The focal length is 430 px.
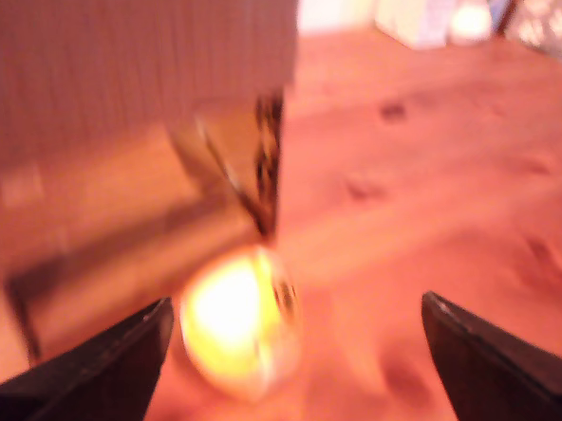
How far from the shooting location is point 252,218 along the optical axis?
0.288m

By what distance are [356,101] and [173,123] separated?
29.9 centimetres

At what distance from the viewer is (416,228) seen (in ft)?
0.994

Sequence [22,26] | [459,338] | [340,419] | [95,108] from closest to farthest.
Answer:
[459,338]
[22,26]
[95,108]
[340,419]

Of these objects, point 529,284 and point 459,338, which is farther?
point 529,284

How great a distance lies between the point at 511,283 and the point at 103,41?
259 mm

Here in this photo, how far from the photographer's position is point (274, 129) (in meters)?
0.224

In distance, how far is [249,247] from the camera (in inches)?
10.78

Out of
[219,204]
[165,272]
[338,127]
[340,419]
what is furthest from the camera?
[338,127]

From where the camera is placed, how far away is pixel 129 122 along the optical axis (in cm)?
16.9

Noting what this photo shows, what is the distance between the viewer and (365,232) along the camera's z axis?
29.5 centimetres

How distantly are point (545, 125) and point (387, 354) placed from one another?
1.100 feet

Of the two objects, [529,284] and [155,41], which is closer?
[155,41]

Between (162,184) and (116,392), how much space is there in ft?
0.727

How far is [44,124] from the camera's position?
0.485 feet

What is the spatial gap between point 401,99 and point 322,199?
7.82 inches

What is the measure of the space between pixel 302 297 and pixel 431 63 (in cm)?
40.8

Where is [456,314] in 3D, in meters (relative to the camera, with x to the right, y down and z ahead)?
(0.045, 0.027, 0.111)

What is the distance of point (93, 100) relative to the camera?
154mm

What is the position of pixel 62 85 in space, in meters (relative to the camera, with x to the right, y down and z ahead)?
(-0.074, -0.042, 0.145)

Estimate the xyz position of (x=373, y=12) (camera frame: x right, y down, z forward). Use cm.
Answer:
(12.9, -27.7, 60.4)

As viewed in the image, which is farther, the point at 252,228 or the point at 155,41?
the point at 252,228

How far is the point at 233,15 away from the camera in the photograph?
6.79 inches
